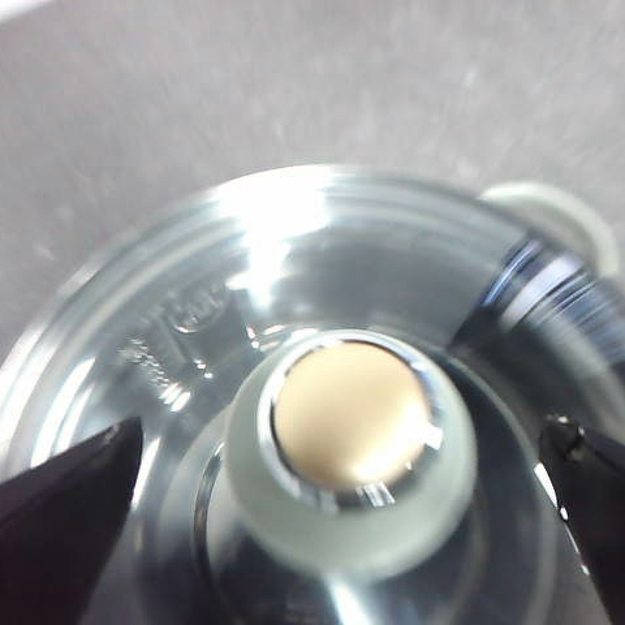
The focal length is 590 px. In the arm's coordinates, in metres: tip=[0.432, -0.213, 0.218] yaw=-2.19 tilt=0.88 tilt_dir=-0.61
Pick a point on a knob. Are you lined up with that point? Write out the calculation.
Knob: at (354, 449)
Spot straight below the gripper: (344, 452)
Gap right in the image ≈ 0.002 m
Gap up in the image ≈ 0.000 m
Image right, in the arm's axes = (cos(yaw), sin(yaw)) = (cos(-2.19), sin(-2.19)) = (-0.580, -0.814)
Image up, in the arm's axes = (-sin(yaw), cos(yaw)) = (0.814, -0.580)
Move = gap right × image right + gap up × image up = 0.002 × (-0.580, -0.814) + 0.000 × (0.814, -0.580) = (-0.001, -0.002) m
Goal = tip + move = (0.432, -0.213) + (-0.001, -0.002) = (0.431, -0.215) m
Distance to move = √((-0.001)² + (-0.002)²) = 0.002 m
Lined up (within 0.02 m)? 0.002 < 0.02, so yes
